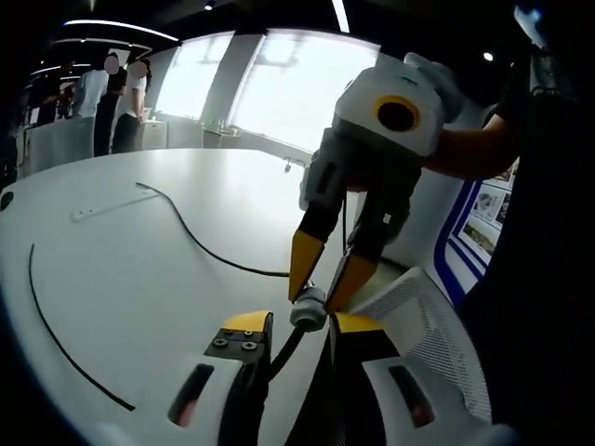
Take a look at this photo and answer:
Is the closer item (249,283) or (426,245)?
(249,283)

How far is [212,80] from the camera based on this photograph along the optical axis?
2.438 metres

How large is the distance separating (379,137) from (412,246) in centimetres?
242.2

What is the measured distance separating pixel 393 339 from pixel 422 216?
2.152 metres

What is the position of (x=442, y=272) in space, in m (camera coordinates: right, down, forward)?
(1.428, 0.483, 1.566)

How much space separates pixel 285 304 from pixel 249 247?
0.171 metres

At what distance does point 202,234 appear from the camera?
41.2 cm

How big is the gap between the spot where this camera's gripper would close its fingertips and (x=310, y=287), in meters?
0.023

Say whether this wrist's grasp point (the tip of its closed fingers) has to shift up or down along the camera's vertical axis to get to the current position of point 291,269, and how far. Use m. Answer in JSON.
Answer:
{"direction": "up", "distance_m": 0.029}

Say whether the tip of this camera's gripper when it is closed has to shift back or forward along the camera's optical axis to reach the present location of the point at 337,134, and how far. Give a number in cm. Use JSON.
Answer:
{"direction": "forward", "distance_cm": 2.0}

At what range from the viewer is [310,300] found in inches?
4.74

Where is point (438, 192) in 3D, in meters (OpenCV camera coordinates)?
(1.563, -0.365, 1.812)

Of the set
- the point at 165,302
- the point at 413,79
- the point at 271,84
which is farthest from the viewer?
the point at 271,84

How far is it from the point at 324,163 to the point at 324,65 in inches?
107.84

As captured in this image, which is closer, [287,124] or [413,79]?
[413,79]

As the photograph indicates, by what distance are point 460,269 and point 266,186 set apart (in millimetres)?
1751

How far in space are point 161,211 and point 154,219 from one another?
0.155 ft

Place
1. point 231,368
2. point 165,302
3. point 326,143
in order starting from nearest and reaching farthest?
point 231,368 → point 326,143 → point 165,302

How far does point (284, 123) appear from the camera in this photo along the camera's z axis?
2371mm

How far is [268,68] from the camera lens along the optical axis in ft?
7.129

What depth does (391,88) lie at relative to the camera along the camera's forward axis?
8.1cm

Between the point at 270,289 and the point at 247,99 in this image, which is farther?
the point at 247,99

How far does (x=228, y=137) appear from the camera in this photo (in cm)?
233.4

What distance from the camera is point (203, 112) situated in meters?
2.667

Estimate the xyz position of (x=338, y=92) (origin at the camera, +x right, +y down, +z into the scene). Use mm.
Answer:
(477, -1651, 2013)

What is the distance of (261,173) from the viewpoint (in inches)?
44.69

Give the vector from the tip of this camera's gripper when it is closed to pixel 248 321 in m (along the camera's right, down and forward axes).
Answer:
(-0.031, -0.007, -0.022)
